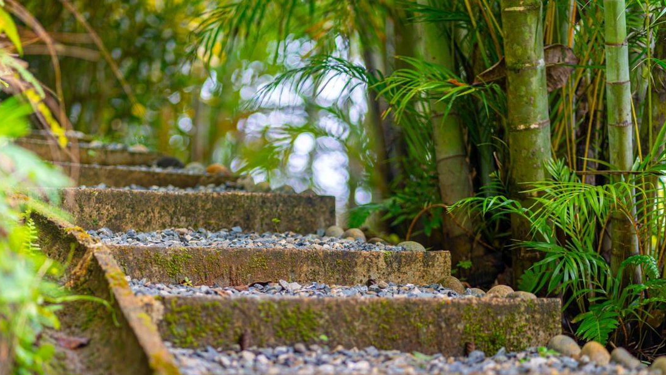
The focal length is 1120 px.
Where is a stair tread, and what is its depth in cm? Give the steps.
Position in the image: (352, 319)
Opposite edges: (135, 290), (559, 325)
Apparent size = √((559 − 135)² + (325 − 290)²) = 425 px
Actual size ≈ 97.6 cm
Distance from the camera = focal length × actual size ÷ apparent size = 1120 × 97.6 ÷ 425 = 257.2 cm
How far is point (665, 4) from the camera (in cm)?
287.9
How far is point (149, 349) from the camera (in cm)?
225.6
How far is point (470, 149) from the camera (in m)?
3.476
